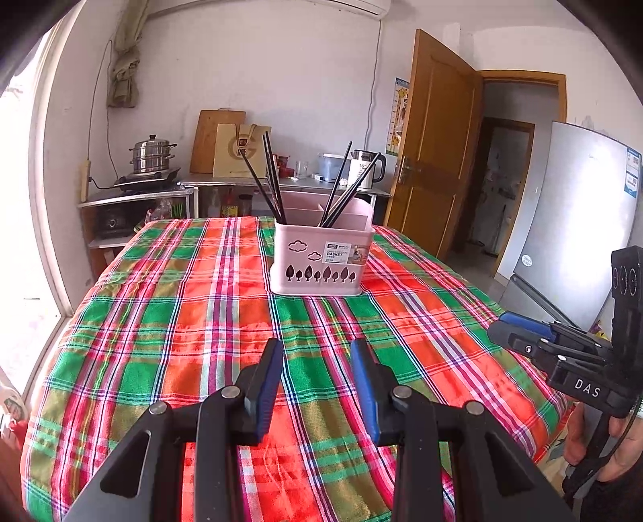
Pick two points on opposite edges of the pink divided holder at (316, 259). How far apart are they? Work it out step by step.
Real size: about 14.0 cm
Edge pixels: (274, 241), (368, 251)
Size in the image = sqrt((368 - 274)^2 + (251 - 241)^2) = 95 px
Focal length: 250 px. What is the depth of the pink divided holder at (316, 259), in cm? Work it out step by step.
Distance = focal length * real size / size in the image = 250 * 14.0 / 95 = 36.8 cm
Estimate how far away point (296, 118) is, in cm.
141.0
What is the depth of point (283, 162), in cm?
151.8
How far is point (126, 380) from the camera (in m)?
0.185
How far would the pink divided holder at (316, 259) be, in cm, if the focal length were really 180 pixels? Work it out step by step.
Distance = focal length * real size / size in the image = 180 * 14.0 / 95 = 26.5 cm
